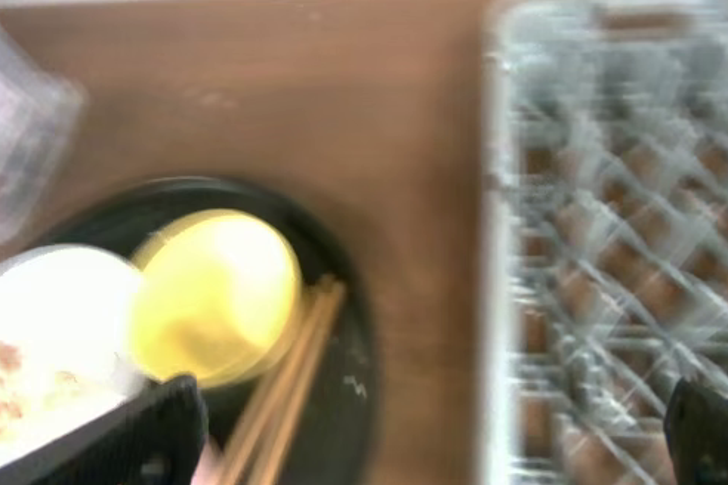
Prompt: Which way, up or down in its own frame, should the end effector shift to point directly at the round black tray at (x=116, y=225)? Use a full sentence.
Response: To aim directly at the round black tray at (x=116, y=225), the end effector must shift, in its own frame, down.

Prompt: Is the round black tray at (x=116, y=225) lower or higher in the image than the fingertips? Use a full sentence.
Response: In the image, the round black tray at (x=116, y=225) appears higher than the fingertips.

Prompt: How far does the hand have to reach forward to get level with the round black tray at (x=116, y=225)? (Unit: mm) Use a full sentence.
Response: Measured along the approach axis, the fingertips are short of the round black tray at (x=116, y=225) by 308 mm.

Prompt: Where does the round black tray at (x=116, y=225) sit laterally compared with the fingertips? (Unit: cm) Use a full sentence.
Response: The arm's lateral step to align the jaws with the round black tray at (x=116, y=225) is 27.8 cm to the left.

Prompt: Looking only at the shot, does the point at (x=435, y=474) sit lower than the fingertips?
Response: Yes.

